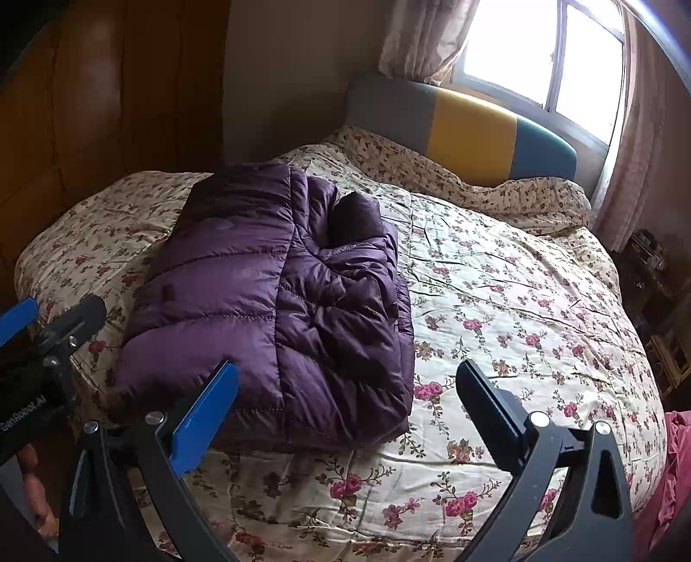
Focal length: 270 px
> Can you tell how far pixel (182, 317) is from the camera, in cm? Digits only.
14.4
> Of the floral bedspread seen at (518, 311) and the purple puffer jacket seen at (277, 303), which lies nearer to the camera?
purple puffer jacket
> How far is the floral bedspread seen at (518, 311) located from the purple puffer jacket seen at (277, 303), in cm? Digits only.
35.0
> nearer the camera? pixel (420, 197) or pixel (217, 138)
pixel (420, 197)
